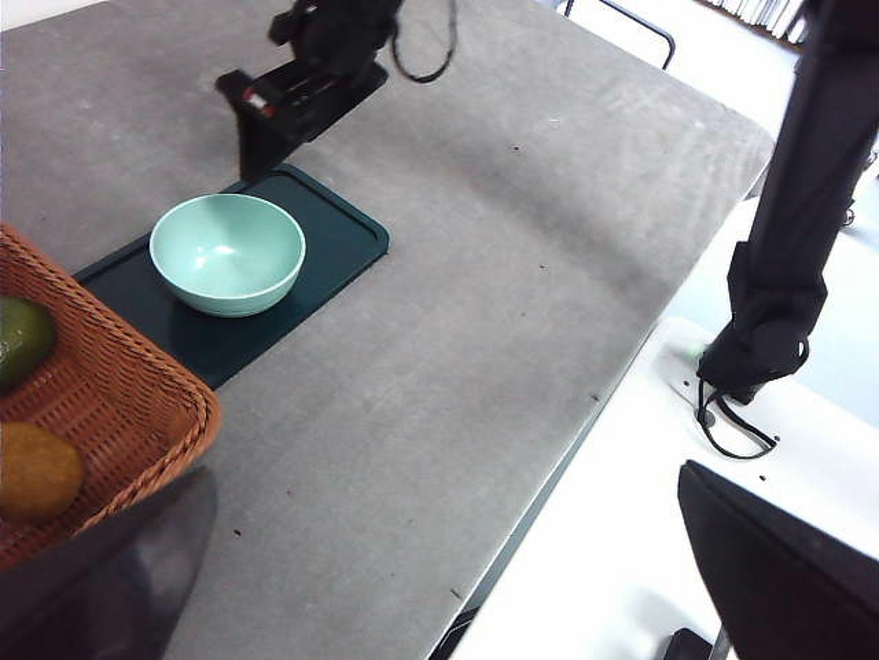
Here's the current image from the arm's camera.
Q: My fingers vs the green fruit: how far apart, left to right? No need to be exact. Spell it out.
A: left: thirty centimetres
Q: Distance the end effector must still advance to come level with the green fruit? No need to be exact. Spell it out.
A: thirty-one centimetres
